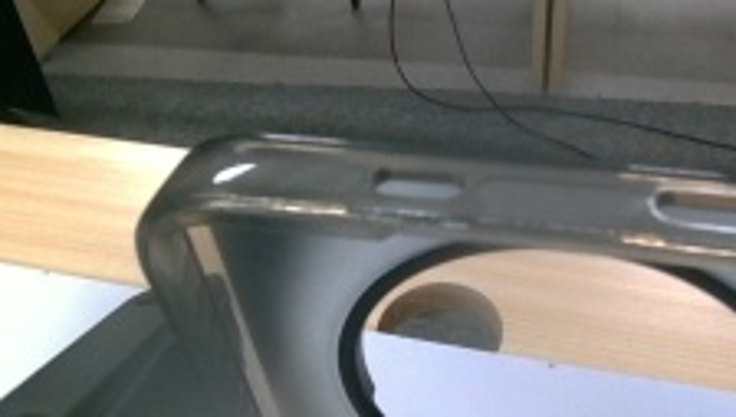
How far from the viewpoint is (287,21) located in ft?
6.099

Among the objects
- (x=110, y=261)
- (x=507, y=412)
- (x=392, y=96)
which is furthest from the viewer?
(x=392, y=96)

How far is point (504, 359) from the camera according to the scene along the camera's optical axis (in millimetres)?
238

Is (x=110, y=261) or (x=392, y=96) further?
(x=392, y=96)

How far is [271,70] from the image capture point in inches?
67.67

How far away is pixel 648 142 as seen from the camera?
1.364 m

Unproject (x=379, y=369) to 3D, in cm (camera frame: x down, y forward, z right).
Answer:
(5.5, 24.4, 0.5)

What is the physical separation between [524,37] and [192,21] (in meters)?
0.840

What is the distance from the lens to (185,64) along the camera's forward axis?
1.779 meters

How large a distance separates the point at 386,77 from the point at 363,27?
0.728 ft

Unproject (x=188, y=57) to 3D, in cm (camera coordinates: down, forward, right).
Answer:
(-35.3, 180.0, -41.0)

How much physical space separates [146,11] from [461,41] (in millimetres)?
842

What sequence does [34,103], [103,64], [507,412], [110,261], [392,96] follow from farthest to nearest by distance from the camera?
[103,64], [392,96], [34,103], [110,261], [507,412]

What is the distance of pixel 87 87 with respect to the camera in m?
1.763

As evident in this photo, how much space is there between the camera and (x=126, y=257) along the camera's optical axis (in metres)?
0.335

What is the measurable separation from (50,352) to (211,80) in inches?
59.39

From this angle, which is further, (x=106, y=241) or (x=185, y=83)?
(x=185, y=83)

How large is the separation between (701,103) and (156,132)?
115.0cm

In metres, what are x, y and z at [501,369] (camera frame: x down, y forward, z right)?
(0.055, 0.236, 0.045)

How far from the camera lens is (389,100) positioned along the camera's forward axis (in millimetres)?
1578

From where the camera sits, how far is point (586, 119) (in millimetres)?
1441

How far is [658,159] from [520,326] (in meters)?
1.186

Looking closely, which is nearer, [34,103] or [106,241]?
[106,241]
